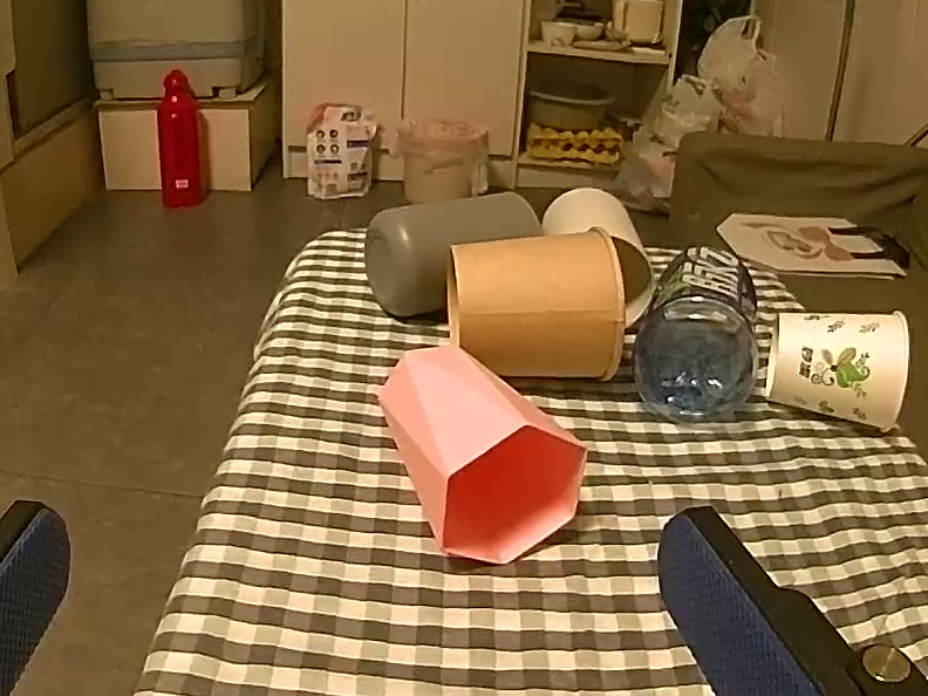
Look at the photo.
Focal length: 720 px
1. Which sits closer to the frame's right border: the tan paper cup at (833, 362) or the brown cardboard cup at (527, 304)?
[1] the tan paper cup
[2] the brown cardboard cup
1
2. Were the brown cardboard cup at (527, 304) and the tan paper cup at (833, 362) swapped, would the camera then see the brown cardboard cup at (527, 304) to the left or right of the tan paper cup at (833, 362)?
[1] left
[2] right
2
